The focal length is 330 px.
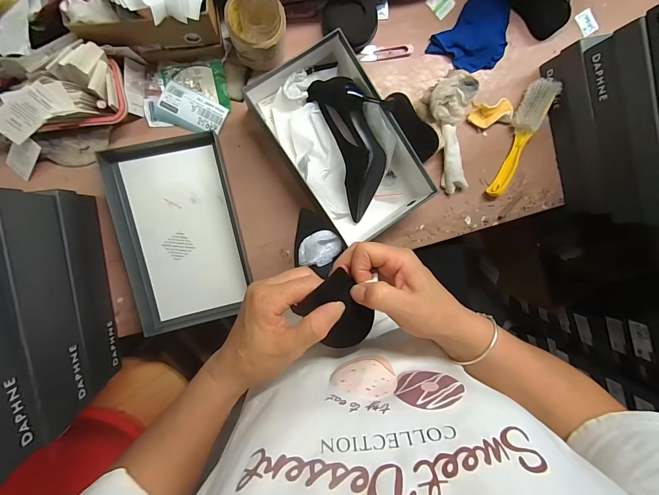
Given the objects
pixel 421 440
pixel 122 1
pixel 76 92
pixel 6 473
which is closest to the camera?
pixel 421 440

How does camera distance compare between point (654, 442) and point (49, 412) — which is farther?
point (49, 412)

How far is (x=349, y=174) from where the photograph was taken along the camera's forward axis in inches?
21.16

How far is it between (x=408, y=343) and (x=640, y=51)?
52.3 cm

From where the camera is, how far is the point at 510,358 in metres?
0.30

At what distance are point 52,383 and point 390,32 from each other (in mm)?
727

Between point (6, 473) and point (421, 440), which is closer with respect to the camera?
point (421, 440)

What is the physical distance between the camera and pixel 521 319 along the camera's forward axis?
1.32 metres

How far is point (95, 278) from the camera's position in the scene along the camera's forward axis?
1.736ft

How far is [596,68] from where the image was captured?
1.654 feet

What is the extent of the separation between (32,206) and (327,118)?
16.38 inches

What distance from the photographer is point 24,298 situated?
0.39m

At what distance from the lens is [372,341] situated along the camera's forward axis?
0.36 m

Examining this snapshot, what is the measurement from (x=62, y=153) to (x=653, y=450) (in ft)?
2.56

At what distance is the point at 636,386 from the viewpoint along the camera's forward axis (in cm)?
90.1

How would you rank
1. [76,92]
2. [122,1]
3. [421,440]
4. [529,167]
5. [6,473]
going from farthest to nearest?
[529,167] → [76,92] → [122,1] → [6,473] → [421,440]

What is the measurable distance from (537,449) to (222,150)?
0.56 meters

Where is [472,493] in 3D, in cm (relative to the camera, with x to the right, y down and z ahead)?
(8.3, 14.1, 19.4)

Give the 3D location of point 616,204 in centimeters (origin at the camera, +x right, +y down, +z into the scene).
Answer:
(49.0, -7.4, 54.7)

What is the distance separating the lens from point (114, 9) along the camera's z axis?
43.7 centimetres

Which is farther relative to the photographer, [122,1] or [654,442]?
[122,1]

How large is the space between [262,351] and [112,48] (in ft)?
1.64

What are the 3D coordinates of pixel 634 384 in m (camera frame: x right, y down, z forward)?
(0.839, 0.375, 0.902)
